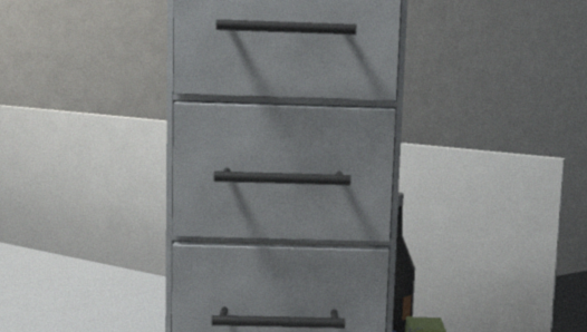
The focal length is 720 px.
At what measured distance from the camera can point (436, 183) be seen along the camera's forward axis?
153.1 cm

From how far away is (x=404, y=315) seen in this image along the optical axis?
1091mm

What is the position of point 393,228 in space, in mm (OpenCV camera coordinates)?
(109, 69, 790)

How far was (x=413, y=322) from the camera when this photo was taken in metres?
0.890

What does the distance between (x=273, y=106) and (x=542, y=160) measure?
84.3cm

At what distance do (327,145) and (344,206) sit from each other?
0.069 m

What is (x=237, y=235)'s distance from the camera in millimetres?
782

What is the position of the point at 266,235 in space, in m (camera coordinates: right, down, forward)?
(-0.029, 0.075, 0.781)

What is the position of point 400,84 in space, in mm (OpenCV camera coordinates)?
(113, -87, 763)

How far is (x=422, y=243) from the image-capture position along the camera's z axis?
1566 millimetres

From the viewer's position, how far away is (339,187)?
771mm

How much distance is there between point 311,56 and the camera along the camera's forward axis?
2.454 feet

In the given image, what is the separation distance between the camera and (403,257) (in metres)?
1.084

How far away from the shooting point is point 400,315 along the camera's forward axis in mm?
1087
